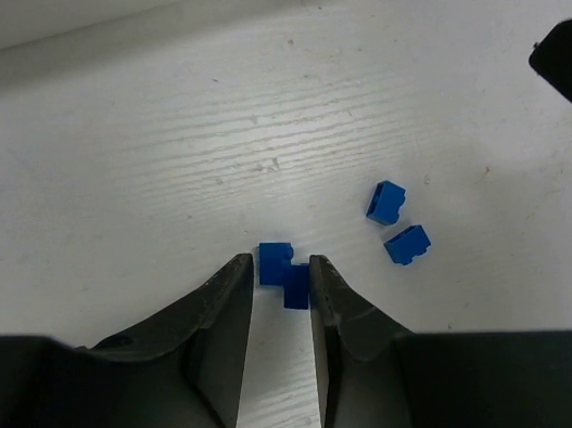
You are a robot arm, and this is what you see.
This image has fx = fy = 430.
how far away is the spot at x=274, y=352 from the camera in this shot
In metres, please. 0.161 metres, roughly.
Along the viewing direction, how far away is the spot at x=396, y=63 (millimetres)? 185 millimetres or so.
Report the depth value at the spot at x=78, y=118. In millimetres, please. I'd say 152 millimetres.
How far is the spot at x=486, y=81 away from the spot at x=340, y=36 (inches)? Close to 2.9 inches.
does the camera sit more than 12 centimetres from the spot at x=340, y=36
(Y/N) Y
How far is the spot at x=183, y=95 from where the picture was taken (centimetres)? 16.2 centimetres from the camera.
